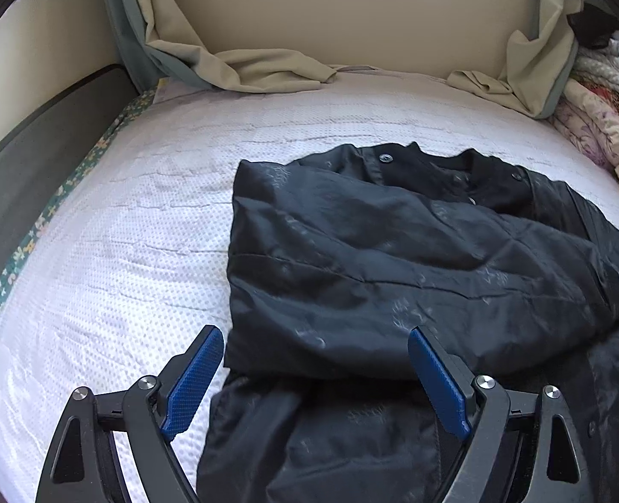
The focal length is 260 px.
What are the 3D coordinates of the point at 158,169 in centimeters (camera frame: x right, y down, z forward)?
(-26.3, -14.4, 38.7)

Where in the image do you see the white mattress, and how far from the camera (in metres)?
(107, 267), 0.261 metres

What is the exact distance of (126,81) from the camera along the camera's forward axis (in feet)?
1.991

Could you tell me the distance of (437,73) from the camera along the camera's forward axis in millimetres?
620

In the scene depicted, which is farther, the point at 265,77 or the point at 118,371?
the point at 265,77

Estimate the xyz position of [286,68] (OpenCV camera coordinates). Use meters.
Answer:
(-0.062, -0.468, 0.551)

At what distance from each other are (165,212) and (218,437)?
29.1 cm

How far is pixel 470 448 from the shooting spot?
0.139 feet

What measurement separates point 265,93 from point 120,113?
20.65 inches

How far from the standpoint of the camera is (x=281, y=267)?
0.537ft

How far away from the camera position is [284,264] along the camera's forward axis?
16.5 centimetres

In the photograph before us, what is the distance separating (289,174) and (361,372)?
0.153 m

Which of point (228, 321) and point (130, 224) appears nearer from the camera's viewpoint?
point (228, 321)

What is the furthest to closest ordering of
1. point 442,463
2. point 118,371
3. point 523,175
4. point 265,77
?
point 265,77
point 523,175
point 118,371
point 442,463

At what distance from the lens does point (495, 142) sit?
36.4cm

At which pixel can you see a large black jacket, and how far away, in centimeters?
[406,267], 17.5 centimeters

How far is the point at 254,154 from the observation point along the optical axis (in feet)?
1.216

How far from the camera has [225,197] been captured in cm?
31.8

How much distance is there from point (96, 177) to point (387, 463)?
2.186 feet
